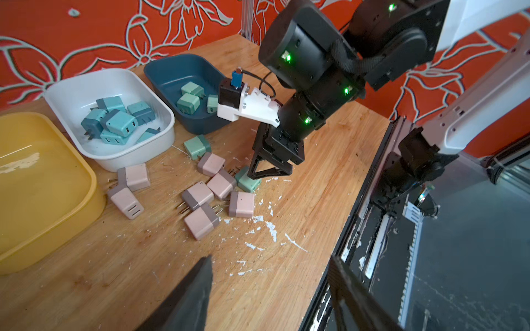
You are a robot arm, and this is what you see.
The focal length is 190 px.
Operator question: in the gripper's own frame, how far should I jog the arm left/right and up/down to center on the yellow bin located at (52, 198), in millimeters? 363 mm left / 107 mm down
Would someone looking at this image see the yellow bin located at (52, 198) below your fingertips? no
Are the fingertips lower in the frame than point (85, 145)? yes
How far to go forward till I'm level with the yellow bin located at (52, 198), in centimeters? 18.9 cm
